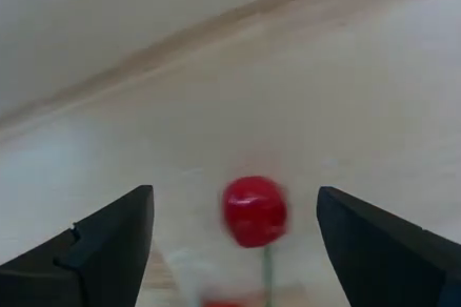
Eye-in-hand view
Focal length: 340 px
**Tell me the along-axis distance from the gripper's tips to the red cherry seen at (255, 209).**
approx. 0.010 m

